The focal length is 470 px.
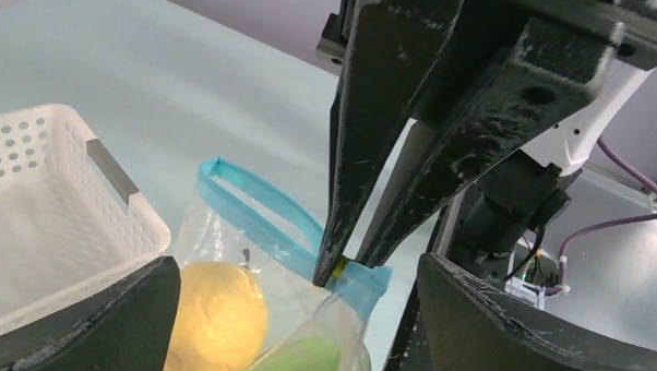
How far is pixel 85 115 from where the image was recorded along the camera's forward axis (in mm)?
562

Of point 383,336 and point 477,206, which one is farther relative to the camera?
point 477,206

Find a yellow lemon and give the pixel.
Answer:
(212, 322)

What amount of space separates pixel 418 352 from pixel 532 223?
181 mm

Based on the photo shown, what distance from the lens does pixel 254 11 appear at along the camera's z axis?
86.7cm

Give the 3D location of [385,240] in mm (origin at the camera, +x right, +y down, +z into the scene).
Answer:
(20, 19, 165)

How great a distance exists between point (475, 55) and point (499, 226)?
44.1 centimetres

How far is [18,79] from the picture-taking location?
1.897 feet

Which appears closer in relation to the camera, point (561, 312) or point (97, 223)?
point (97, 223)

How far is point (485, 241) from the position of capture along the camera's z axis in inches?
21.49

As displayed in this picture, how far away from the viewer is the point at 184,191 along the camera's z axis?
514 millimetres

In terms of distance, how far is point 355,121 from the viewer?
139 millimetres

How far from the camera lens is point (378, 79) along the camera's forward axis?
12.4cm

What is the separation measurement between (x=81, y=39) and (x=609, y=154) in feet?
2.288

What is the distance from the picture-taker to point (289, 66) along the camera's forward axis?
781 millimetres

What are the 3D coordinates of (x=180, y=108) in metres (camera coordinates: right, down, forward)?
(-0.198, -0.102, 0.622)

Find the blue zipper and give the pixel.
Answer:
(255, 207)

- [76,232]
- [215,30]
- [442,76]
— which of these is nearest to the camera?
[442,76]

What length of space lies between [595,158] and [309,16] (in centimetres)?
52.6
